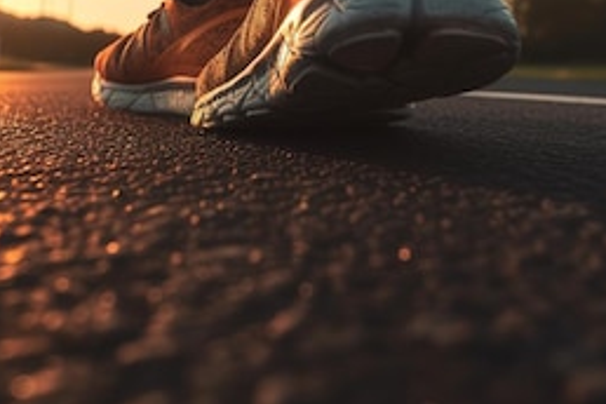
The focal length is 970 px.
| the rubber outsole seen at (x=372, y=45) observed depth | 365 millimetres |
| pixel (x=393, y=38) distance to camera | 364 millimetres |
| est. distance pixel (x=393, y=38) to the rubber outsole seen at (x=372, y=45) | 8 millimetres |
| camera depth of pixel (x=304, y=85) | 387 millimetres |
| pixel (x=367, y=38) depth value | 363 millimetres |
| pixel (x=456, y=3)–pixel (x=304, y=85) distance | 69 millimetres |
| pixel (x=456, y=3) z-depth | 365 millimetres |
